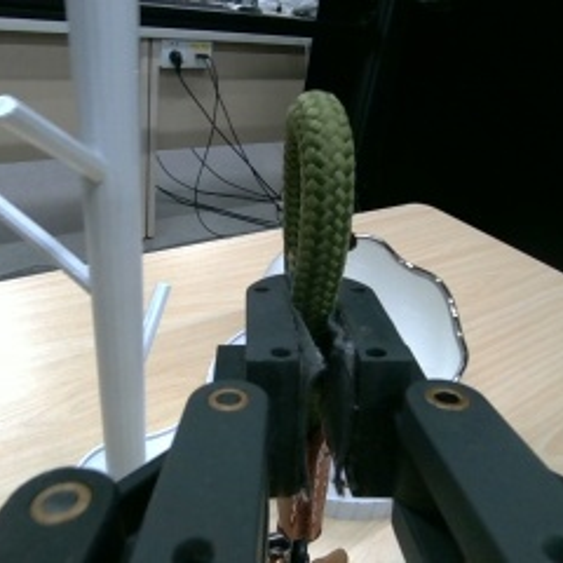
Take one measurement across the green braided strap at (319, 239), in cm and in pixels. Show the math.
Real span ≈ 4.2 cm
Endpoints: (319, 92), (319, 336)
Span in pixels = 336 - 92 = 244 px
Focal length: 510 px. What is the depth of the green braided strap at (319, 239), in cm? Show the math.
Distance = focal length * real span / span in pixels = 510 * 4.2 / 244 = 8.8 cm
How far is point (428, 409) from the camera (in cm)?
6.9
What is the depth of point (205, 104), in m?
1.66
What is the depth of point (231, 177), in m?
2.13
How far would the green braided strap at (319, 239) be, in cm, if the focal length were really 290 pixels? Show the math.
Distance = focal length * real span / span in pixels = 290 * 4.2 / 244 = 5.0 cm
